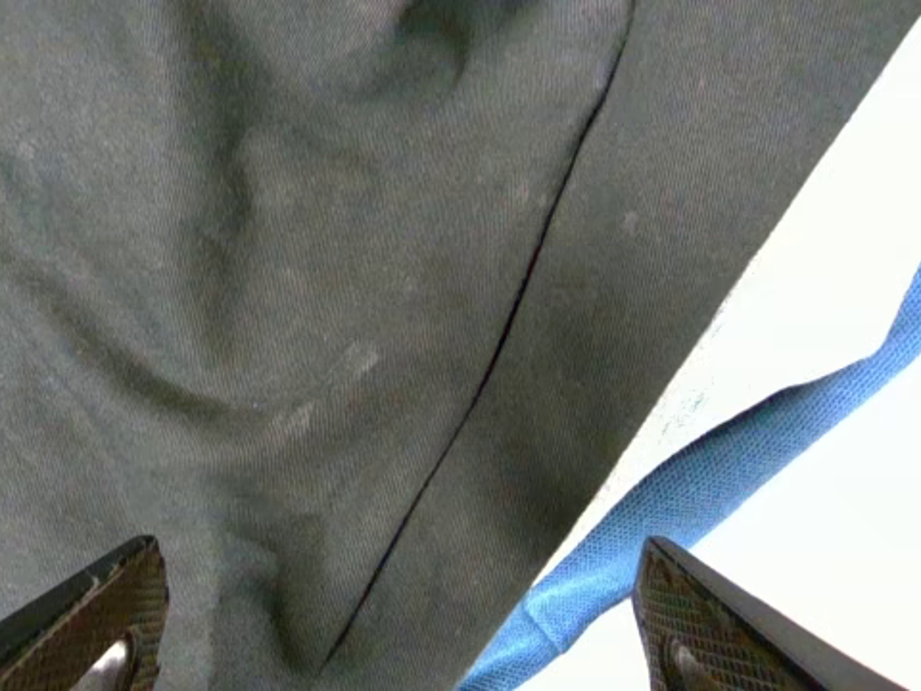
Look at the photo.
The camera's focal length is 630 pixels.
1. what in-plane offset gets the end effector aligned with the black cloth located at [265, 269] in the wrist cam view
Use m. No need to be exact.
left 0.02, then up 0.03
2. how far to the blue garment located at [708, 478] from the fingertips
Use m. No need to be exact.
0.08
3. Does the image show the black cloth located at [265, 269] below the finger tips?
no
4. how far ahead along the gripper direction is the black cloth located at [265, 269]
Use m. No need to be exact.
0.04
